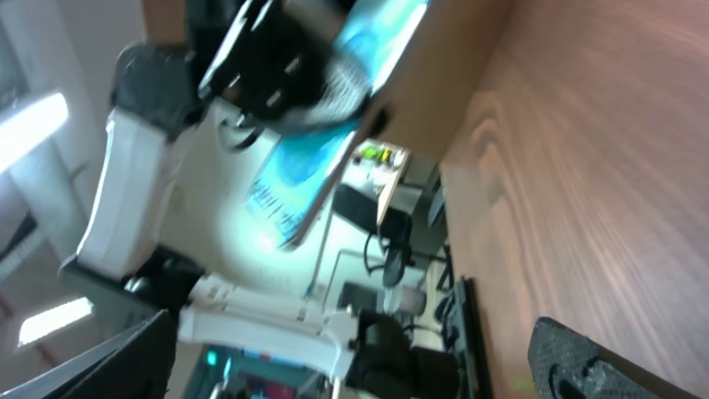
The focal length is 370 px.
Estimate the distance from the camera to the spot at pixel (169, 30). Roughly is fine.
Approx. 83 cm.
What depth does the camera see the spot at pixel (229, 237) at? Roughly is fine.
Approx. 373 cm.
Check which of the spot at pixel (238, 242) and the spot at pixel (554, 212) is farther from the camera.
The spot at pixel (238, 242).
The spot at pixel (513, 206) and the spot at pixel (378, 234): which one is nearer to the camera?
The spot at pixel (513, 206).
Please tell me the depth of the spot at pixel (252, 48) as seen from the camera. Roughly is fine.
Approx. 20 cm.
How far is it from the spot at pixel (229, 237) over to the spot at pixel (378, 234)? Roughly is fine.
Approx. 181 cm.
